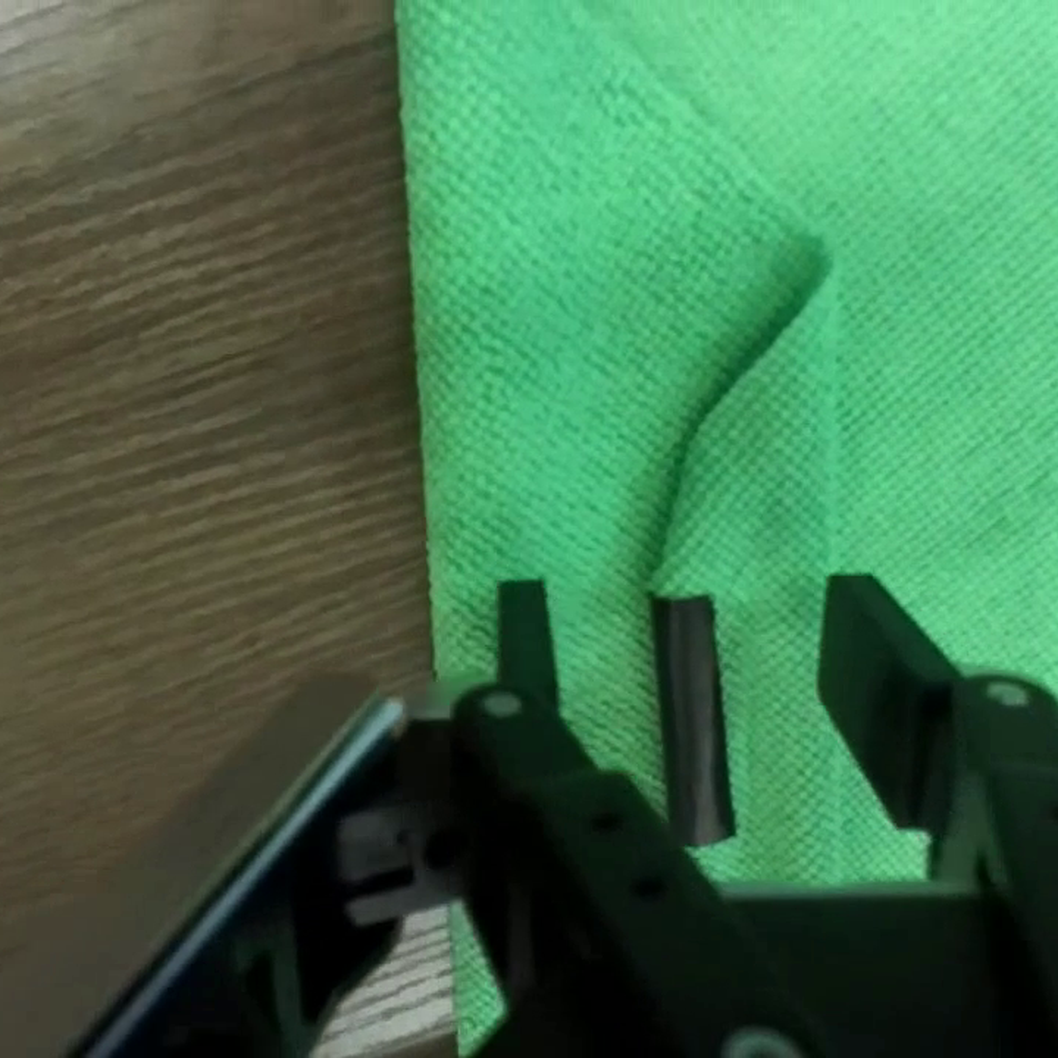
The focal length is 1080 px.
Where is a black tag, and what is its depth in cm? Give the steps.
Position in the image: (692, 719)
Opposite edges: (679, 597), (703, 845)
Size in pixels = √((703 - 679)² + (845 - 597)²) = 249 px
True size ≈ 4.3 cm
Distance = focal length · true size / size in pixels = 1080 · 4.3 / 249 = 18.7 cm
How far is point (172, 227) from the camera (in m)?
0.167
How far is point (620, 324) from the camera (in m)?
0.168
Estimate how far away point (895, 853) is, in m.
0.191
